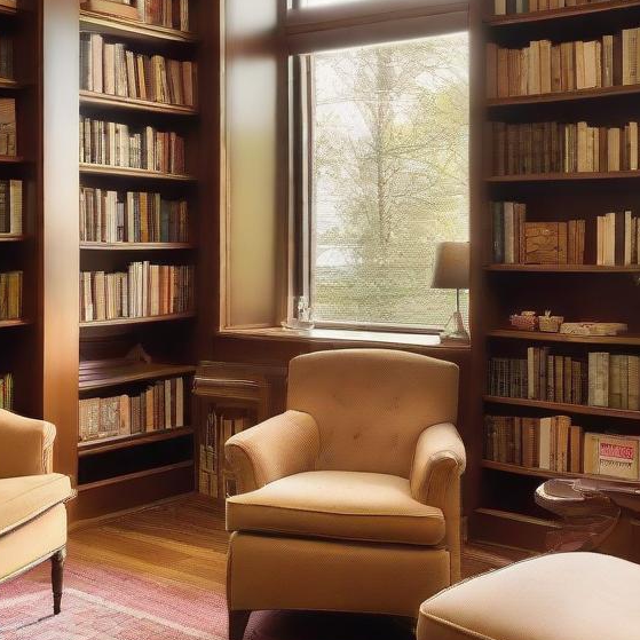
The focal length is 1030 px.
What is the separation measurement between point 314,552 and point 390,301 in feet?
6.56

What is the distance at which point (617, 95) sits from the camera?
4294mm

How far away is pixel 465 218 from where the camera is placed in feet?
15.9

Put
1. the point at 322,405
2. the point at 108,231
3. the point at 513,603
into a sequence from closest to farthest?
the point at 513,603, the point at 322,405, the point at 108,231

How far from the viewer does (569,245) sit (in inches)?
169

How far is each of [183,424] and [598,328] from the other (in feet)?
7.12

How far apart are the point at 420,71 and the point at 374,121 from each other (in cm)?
35

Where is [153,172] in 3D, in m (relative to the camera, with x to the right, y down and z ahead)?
(-0.82, -0.73, 4.99)

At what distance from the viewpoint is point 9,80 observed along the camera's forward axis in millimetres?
4330

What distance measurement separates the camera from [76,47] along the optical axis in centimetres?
445

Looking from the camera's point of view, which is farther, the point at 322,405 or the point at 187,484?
the point at 187,484

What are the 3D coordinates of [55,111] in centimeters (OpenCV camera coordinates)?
(-115, -90, 436)

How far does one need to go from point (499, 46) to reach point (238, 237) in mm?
1638

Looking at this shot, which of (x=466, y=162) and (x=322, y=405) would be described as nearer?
(x=322, y=405)

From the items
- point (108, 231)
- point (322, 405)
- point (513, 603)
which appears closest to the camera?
point (513, 603)

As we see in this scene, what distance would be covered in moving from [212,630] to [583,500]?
1390 mm

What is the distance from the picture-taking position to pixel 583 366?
4274 millimetres

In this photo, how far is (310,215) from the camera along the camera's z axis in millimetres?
5391

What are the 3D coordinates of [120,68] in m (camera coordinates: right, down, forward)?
(-0.96, -1.21, 4.82)

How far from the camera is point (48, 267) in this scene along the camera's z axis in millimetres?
4403

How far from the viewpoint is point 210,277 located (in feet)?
17.0

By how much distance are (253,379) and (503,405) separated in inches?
48.3
